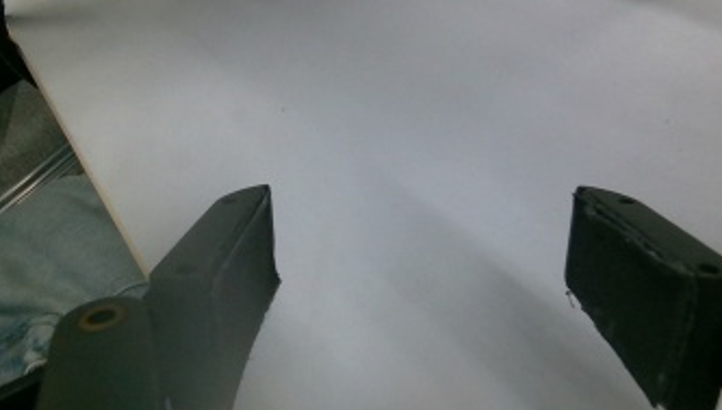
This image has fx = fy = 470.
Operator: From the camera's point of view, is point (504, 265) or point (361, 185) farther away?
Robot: Point (361, 185).
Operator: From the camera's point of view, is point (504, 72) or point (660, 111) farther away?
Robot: Point (504, 72).
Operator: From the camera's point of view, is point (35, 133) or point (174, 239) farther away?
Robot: Point (35, 133).
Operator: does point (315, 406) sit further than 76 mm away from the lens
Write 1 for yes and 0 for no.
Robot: 1
